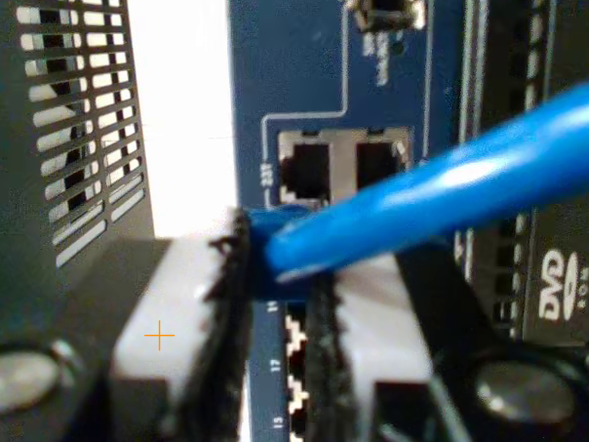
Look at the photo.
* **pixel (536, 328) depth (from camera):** 0.114 metres.
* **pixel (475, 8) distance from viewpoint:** 0.102 metres.
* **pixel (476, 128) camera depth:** 0.106 metres.
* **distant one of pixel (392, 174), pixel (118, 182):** Pixel (118, 182).
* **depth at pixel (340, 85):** 0.112 metres.
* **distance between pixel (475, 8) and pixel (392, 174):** 0.033 metres.
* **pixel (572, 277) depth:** 0.110 metres.
